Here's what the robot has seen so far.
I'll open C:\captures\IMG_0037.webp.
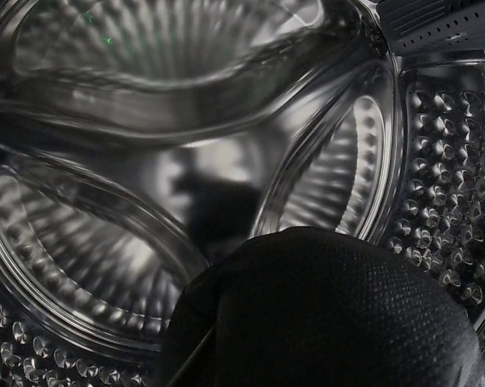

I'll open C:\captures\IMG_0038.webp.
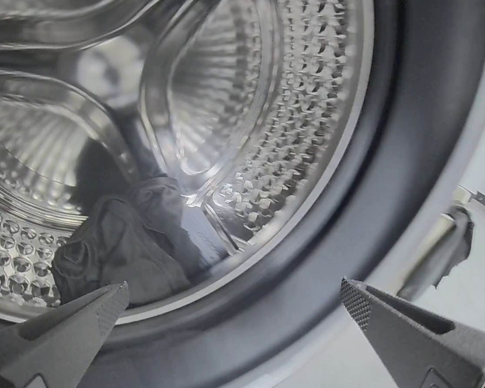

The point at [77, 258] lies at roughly 19.6 cm from the camera.
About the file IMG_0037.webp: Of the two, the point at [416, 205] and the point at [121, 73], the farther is the point at [416, 205].
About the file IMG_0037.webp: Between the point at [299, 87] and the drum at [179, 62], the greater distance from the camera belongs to the point at [299, 87].
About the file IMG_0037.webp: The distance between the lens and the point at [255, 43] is 14.7 cm.
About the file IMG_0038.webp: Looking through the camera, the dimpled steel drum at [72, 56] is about 19.0 cm away.
